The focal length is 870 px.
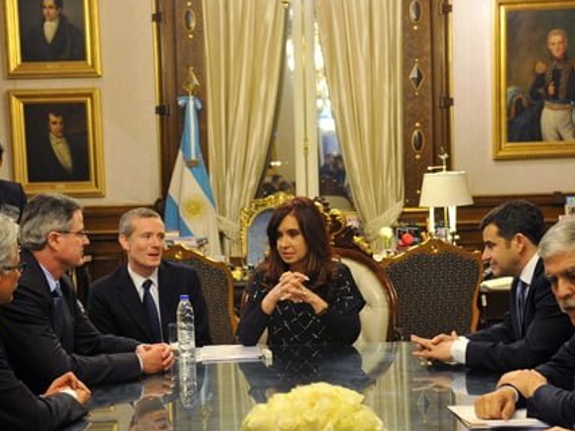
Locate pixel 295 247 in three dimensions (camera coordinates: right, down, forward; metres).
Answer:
(0.04, 0.14, 3.94)

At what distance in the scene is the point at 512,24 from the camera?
7.99 metres

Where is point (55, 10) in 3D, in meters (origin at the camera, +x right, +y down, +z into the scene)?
(-2.13, -1.88, 7.96)

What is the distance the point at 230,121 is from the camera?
26.6 feet

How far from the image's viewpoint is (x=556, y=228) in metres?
2.56

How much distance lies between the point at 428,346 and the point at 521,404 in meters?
0.69

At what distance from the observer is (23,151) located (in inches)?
318

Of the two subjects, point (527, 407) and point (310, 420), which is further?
point (527, 407)

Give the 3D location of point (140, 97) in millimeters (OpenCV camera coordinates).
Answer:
(-1370, -1100, 8099)

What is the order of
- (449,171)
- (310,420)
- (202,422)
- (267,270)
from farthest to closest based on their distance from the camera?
1. (449,171)
2. (267,270)
3. (202,422)
4. (310,420)

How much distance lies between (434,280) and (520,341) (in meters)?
2.08

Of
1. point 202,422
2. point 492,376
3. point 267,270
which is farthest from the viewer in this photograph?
point 267,270

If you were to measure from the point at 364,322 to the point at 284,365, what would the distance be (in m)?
0.97

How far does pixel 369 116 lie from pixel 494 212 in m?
4.71

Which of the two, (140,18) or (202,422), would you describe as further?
(140,18)

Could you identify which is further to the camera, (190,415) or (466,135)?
(466,135)

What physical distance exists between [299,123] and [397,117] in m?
0.92

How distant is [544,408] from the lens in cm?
243

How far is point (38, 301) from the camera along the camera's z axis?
9.92ft

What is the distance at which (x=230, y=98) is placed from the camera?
8095 millimetres

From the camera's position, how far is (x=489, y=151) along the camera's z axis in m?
8.11

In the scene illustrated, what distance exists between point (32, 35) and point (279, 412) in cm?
683

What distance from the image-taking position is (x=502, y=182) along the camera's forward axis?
26.6ft
